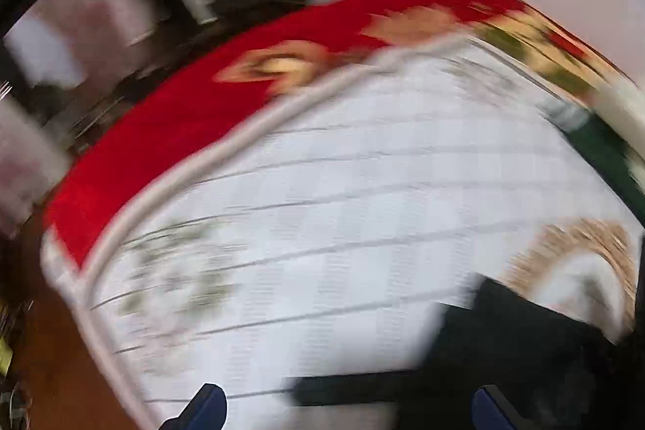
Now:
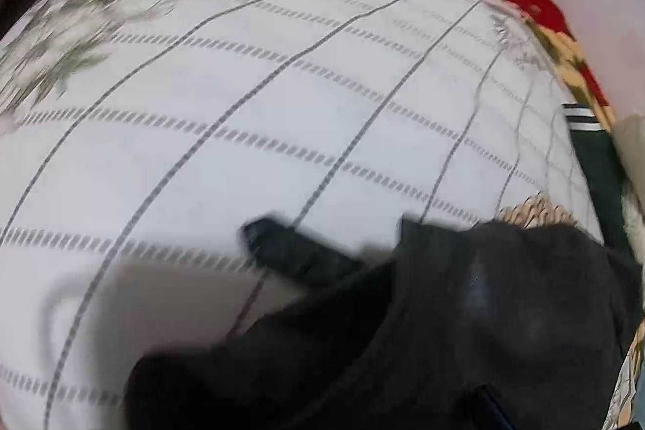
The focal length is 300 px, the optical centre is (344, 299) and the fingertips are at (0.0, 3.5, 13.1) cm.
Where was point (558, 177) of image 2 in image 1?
[563, 195]
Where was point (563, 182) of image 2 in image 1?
[568, 196]
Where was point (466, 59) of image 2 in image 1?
[444, 147]
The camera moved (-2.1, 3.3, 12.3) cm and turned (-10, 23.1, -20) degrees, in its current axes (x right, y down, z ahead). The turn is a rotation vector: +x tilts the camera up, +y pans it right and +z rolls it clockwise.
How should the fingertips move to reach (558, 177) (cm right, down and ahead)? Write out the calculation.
Same point in image 1: (563, 195)
Lens distortion: too large to triangulate
Estimated depth ~ 20.9 cm
Right of the camera ~ 20.0 cm
Down from the camera ~ -11.4 cm
From the fingertips = (right, down, depth) - fingertips = (20.0, -11.4, 20.9) - (0.0, 3.5, 13.1) = (20.0, -14.9, 7.8) cm
Between the fingers? no
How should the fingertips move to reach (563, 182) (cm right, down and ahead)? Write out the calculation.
Same point in image 1: (568, 196)
Lens distortion: too large to triangulate
Estimated depth ~ 21.2 cm
Right of the camera ~ 20.8 cm
Down from the camera ~ -11.1 cm
From the fingertips = (right, down, depth) - fingertips = (20.8, -11.1, 21.2) - (0.0, 3.5, 13.1) = (20.8, -14.6, 8.1) cm
Between the fingers? no
